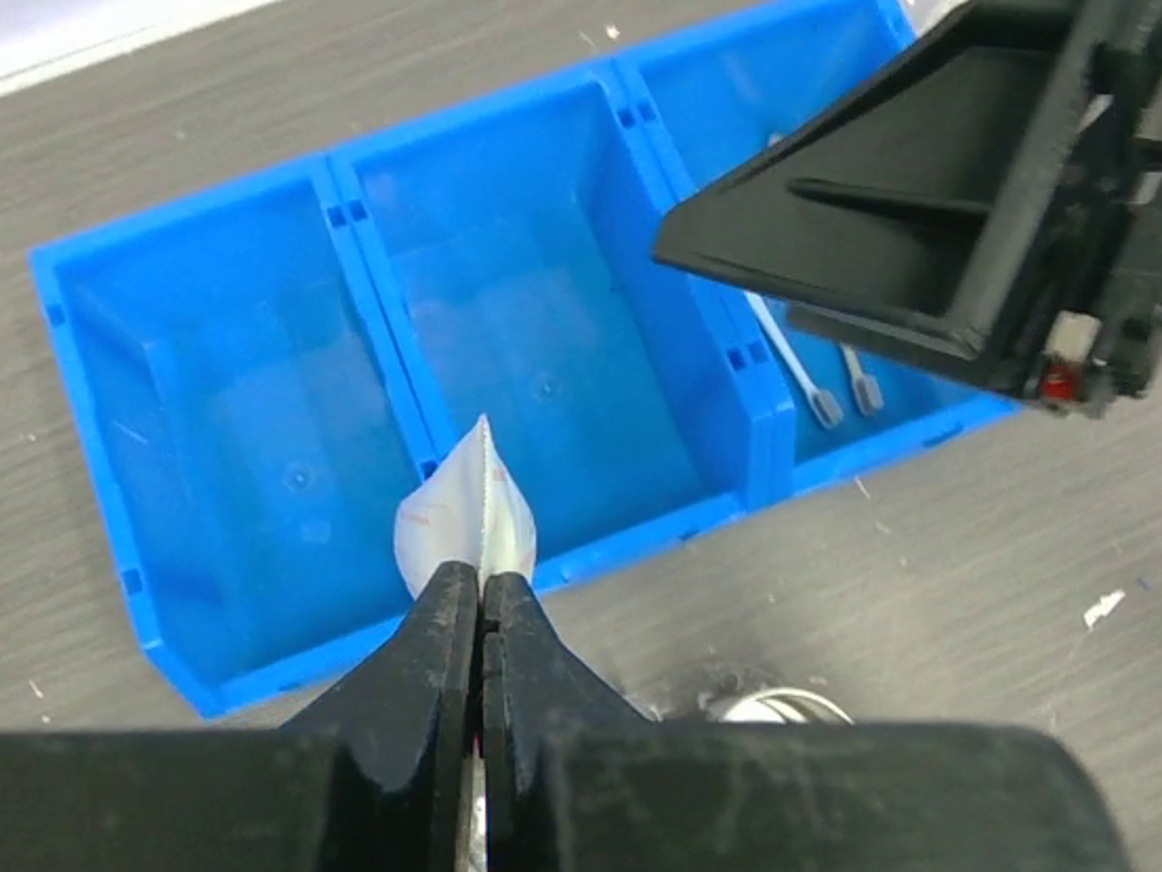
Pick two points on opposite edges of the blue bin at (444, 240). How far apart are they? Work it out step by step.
Real size ≈ 24.1 cm
Opposite edges: (448, 112), (603, 569)
Size in pixels = √((603 − 448)² + (569 − 112)²) = 483 px
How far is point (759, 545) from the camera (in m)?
0.518
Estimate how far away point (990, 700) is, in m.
0.500
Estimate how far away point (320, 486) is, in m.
0.525
